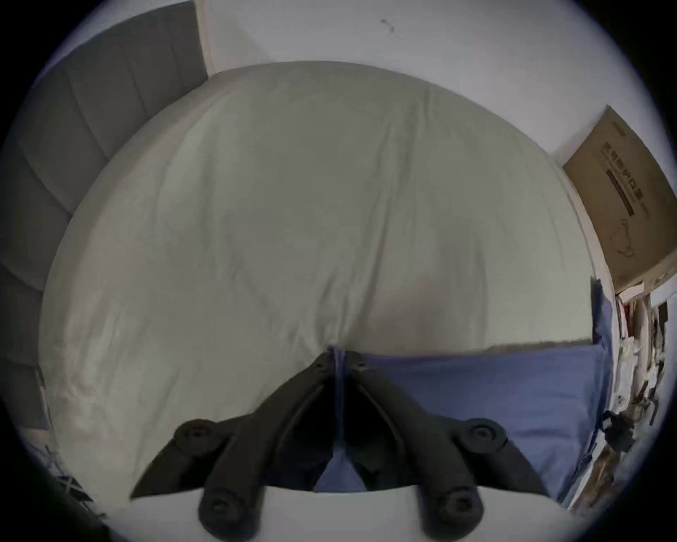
- farther target (the point at column 218, row 327, the point at column 200, row 202): the point at column 200, row 202
- Euclidean the point at column 332, row 146–the point at column 413, row 197: 10.4 centimeters
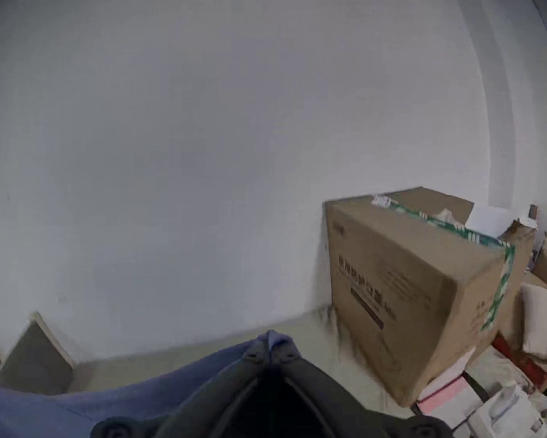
- farther target (the point at column 113, row 281, the point at column 295, row 312): the point at column 295, row 312
- Euclidean the point at column 113, row 281–the point at column 319, row 265: 88.2 centimeters
